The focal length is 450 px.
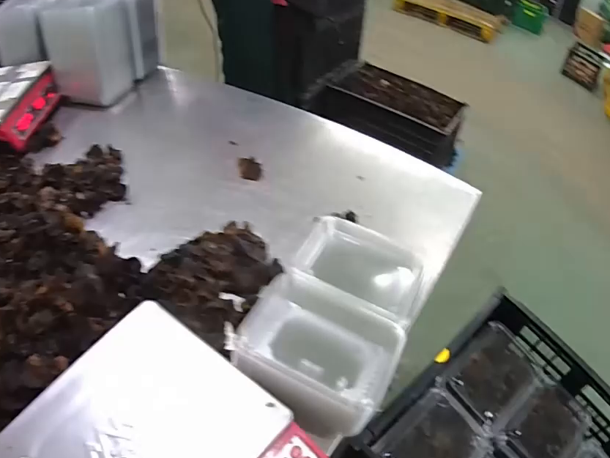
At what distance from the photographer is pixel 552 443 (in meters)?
0.599

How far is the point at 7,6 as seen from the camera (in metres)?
0.974

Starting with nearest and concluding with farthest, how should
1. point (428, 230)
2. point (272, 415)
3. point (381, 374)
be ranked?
point (272, 415) < point (381, 374) < point (428, 230)

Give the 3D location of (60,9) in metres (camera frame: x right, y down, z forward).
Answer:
(-0.561, -0.568, 0.887)

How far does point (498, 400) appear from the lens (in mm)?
649

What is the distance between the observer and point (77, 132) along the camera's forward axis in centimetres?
93.6

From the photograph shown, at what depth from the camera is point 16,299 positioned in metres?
0.530

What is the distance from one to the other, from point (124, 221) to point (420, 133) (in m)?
1.400

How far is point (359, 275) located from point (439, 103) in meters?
1.580

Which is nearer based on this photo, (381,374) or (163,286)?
(381,374)

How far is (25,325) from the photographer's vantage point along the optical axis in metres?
0.515

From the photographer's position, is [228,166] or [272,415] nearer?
[272,415]

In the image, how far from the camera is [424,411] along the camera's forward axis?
62.1 centimetres

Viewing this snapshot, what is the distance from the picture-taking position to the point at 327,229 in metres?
0.649

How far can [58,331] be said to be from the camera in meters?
0.532

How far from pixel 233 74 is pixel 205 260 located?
3.222 ft

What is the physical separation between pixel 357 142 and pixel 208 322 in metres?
0.551

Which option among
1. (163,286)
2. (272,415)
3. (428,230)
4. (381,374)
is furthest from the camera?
(428,230)

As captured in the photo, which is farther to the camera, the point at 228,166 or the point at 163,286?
the point at 228,166

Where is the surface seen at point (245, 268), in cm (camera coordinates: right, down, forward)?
(-8.8, 5.8, 66.1)

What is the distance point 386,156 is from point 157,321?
625 mm

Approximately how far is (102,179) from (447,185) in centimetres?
67.5

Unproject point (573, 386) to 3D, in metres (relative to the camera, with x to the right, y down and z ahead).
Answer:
(0.487, 0.250, 0.661)
